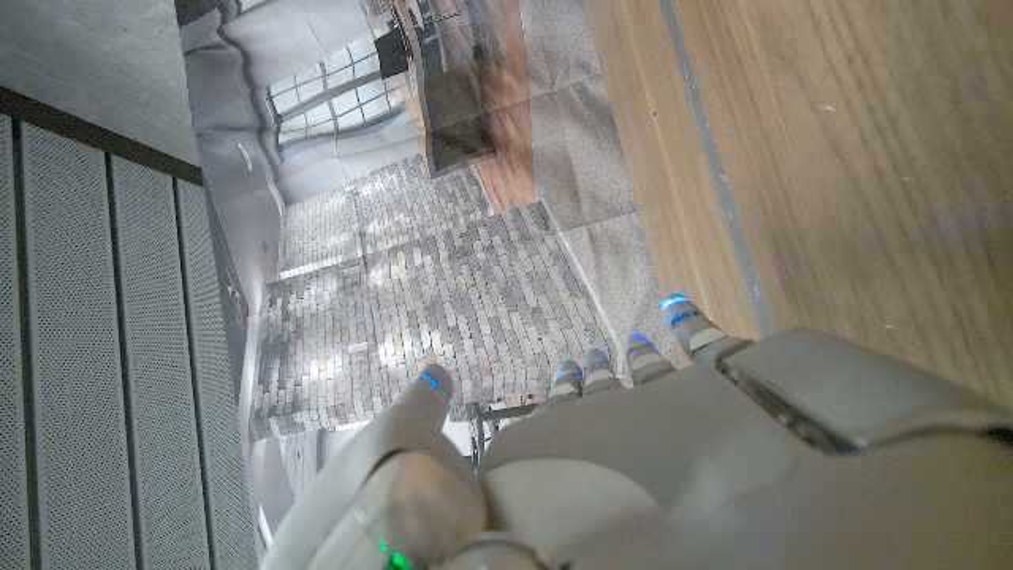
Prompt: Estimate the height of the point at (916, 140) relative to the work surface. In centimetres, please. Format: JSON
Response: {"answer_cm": 0.0}

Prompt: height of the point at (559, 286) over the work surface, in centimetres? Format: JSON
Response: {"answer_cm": 13.2}

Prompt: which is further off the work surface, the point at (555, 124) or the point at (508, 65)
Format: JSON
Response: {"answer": "point at (508, 65)"}

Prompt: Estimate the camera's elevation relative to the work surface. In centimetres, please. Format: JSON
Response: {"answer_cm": 11.0}

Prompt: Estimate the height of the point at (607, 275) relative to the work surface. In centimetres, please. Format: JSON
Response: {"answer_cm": 5.8}

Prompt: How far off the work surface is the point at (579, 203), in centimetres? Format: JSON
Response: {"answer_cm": 7.3}

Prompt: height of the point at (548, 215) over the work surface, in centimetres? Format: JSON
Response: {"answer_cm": 12.5}

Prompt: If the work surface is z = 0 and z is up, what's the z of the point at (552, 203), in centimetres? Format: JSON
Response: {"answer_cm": 11.5}

